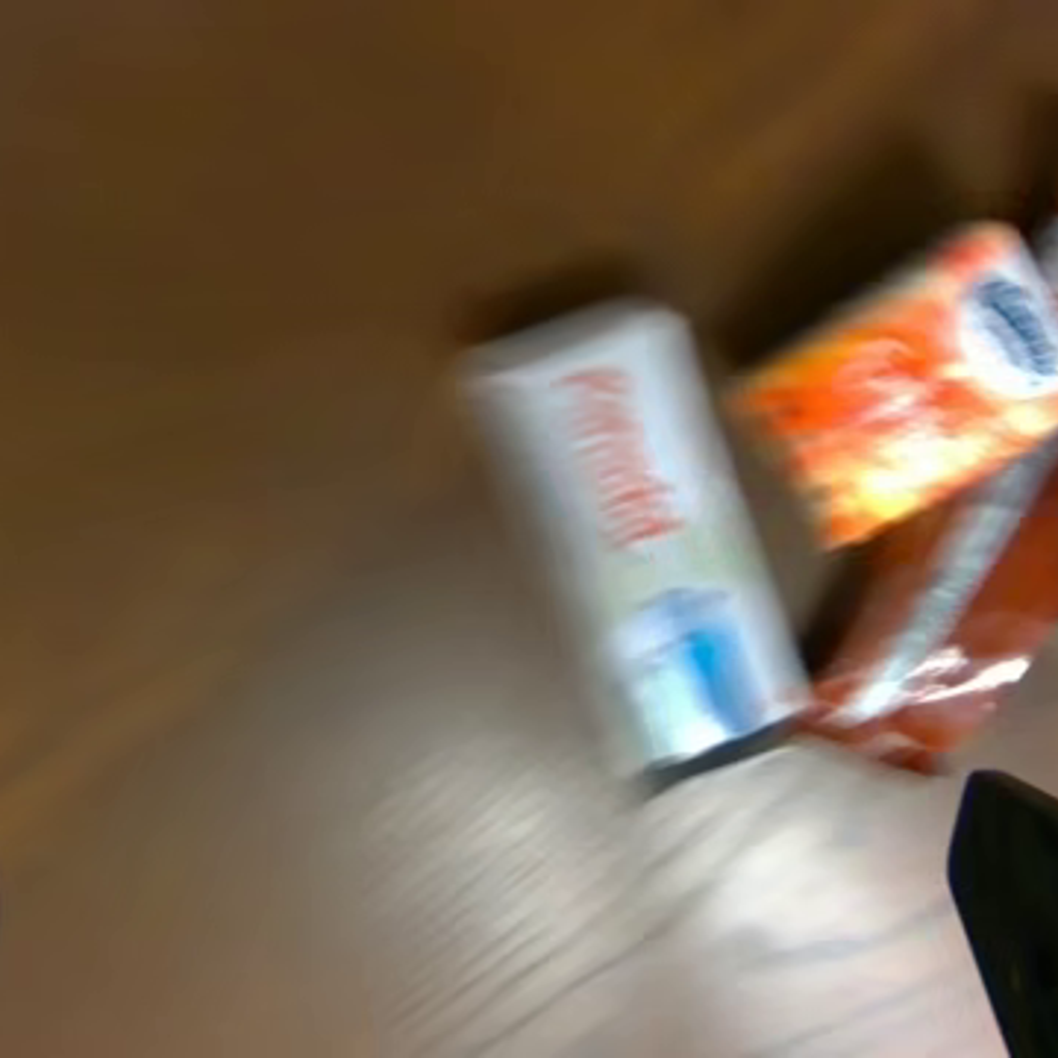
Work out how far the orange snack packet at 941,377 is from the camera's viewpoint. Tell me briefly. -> In camera coordinates, the orange snack packet at 941,377 has a depth of 21.5 centimetres.
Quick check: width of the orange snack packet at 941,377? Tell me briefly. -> In reality, the orange snack packet at 941,377 is 6.8 centimetres wide.
